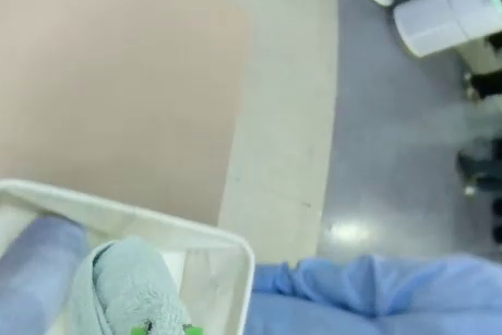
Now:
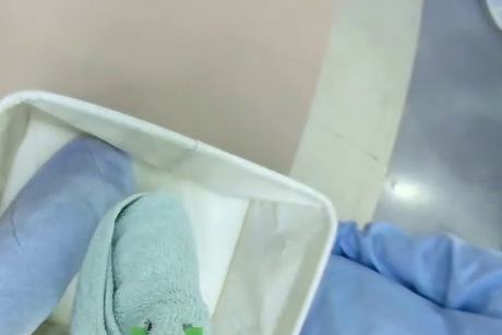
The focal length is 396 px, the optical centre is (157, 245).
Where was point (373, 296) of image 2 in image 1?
[309, 320]
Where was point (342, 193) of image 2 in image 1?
[280, 242]
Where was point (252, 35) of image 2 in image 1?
[174, 115]
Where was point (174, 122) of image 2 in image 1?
[116, 196]
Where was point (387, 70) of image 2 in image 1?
[310, 119]
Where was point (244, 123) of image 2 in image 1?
[174, 190]
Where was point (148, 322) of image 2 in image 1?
moved
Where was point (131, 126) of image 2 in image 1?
[85, 202]
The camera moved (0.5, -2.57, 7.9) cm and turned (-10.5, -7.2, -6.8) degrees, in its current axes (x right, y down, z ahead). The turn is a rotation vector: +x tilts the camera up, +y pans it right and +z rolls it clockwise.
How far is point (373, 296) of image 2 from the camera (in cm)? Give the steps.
In image 1: (309, 320)
Lens distortion: too large to triangulate
Depth by eye ≈ 47.4 cm
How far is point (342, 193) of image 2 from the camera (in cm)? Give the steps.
In image 1: (280, 242)
Lens distortion: too large to triangulate
Depth by eye ≈ 149.9 cm
